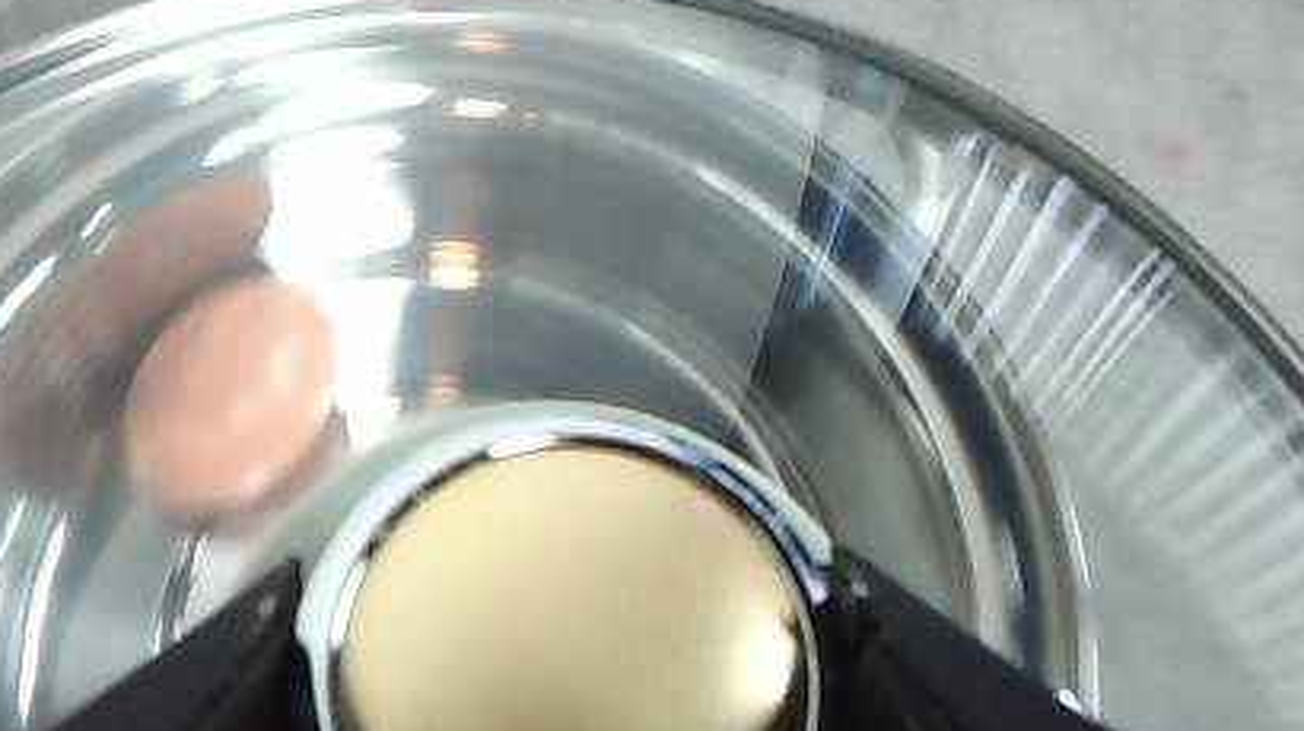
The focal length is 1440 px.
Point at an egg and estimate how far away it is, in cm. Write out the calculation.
Position in the image: (230, 402)
Endpoints: (141, 486), (319, 308)
Apparent size = √((319 − 141)² + (486 − 308)²) = 252 px
Actual size ≈ 4.4 cm
Depth = focal length × actual size / apparent size = 1440 × 4.4 / 252 = 25.1 cm
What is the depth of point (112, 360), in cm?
23.8
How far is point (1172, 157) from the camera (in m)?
0.48
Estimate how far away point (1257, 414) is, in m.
0.20
